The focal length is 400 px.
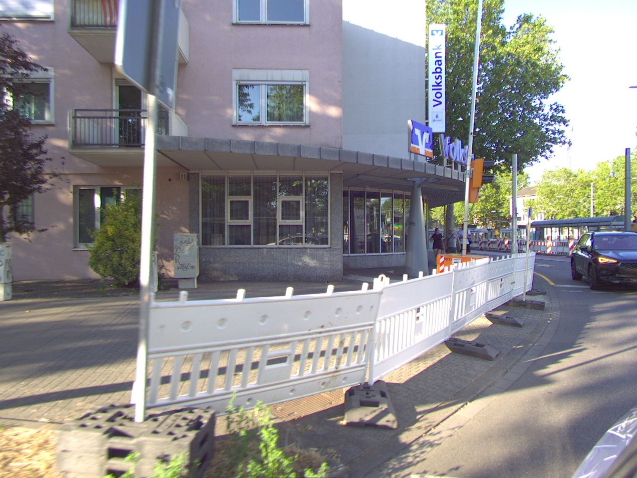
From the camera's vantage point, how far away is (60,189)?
1071cm

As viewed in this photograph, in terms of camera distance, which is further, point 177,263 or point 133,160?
point 133,160

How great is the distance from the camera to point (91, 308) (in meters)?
6.94

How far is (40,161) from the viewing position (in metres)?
8.91

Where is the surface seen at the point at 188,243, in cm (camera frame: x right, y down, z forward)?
(-311, 12, 928)

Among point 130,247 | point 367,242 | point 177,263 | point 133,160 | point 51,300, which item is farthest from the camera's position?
point 367,242

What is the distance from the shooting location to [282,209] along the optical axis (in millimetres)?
11278

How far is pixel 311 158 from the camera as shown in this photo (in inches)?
382

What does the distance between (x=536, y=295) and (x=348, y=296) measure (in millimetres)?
4998

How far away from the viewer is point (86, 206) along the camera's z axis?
11.1 m

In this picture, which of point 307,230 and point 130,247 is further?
point 307,230

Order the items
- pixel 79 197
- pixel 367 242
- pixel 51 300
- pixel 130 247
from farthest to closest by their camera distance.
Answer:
pixel 367 242
pixel 79 197
pixel 130 247
pixel 51 300

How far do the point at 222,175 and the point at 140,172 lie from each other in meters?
2.27

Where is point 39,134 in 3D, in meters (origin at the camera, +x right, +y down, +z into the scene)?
(-7.75, -2.78, 10.63)

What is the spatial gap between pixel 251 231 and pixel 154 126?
29.0 feet

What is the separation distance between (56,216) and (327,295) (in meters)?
7.94

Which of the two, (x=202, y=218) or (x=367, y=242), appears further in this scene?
(x=367, y=242)

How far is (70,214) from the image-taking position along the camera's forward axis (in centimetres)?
1077

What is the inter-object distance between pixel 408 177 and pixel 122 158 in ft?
28.4

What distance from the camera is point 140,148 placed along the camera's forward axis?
30.8ft

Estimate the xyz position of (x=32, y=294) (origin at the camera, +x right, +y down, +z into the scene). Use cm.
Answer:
(-615, 115, 827)

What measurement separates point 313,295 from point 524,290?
5.52 metres

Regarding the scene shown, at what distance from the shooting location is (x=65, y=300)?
7.52m
